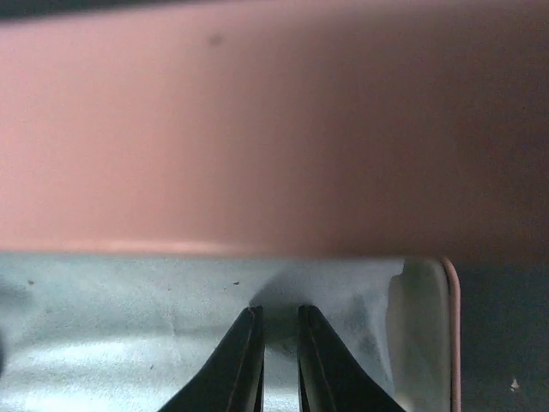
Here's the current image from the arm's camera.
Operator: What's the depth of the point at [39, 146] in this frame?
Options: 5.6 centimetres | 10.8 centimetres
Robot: 10.8 centimetres
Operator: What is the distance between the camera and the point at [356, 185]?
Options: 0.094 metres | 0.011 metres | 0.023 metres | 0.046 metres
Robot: 0.094 metres
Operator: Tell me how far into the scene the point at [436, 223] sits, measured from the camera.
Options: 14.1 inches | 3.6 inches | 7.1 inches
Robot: 3.6 inches
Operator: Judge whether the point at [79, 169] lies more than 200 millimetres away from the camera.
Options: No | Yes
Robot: No
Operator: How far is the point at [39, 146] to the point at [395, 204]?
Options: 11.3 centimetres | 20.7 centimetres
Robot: 11.3 centimetres
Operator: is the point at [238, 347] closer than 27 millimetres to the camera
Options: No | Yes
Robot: No
